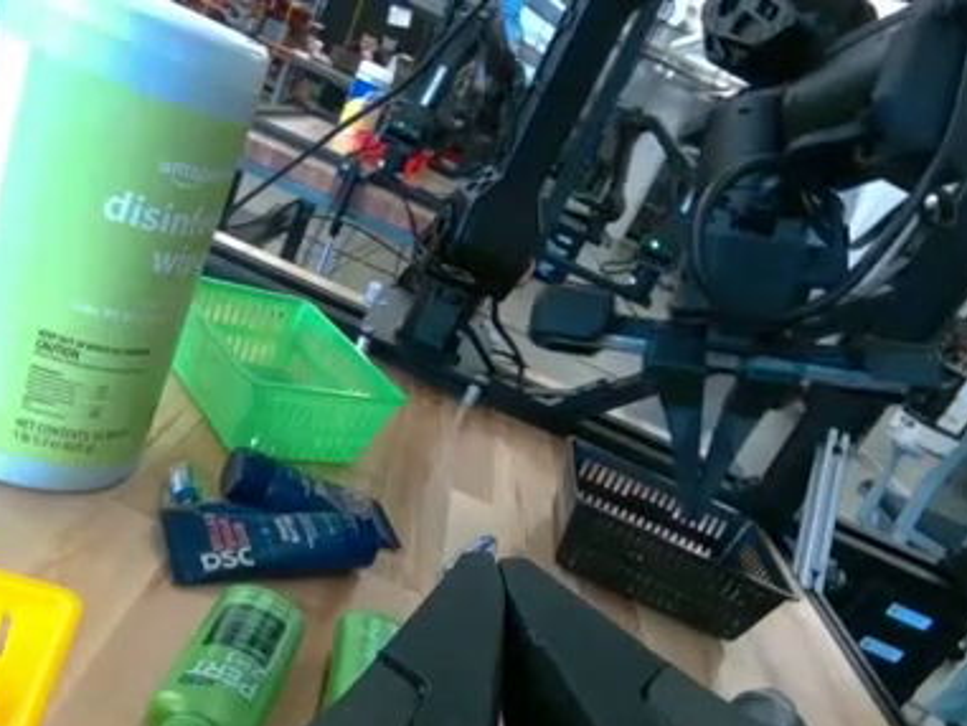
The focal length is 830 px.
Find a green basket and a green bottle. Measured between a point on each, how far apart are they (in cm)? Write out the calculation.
Green basket: pixel (298, 402), depth ≈ 48.5 cm
Green bottle: pixel (224, 684), depth ≈ 29.5 cm
Offset across the image ≈ 11.5 cm
Depth offset = 48.5 - 29.5 = 19.0 cm
Distance = sqrt(offset across the image^2 + depth offset^2) = sqrt(11.5^2 + 19.0^2) = 22.2 cm
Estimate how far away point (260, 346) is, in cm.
61.8
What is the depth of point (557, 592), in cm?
8.9
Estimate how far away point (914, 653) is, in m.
0.85
